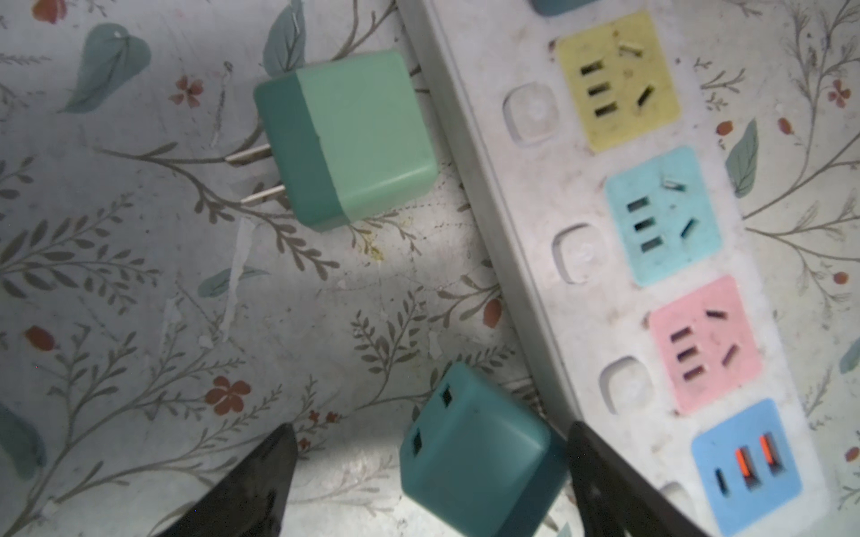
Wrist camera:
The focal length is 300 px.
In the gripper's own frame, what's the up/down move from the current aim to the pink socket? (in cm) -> up by 2.3 cm
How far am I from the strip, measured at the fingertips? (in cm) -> ~7.9 cm
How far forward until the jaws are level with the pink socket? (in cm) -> ~1.5 cm
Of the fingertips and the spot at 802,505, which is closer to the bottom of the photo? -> the spot at 802,505
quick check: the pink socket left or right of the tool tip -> right
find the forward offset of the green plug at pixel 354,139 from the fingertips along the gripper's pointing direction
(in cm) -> ~3.3 cm
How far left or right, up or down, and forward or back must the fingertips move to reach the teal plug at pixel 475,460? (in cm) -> right by 1.5 cm, down by 0.4 cm, back by 0.3 cm
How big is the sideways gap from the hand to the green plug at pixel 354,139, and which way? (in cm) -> left by 2.1 cm
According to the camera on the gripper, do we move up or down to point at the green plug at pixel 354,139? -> up
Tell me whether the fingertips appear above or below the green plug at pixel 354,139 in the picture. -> below
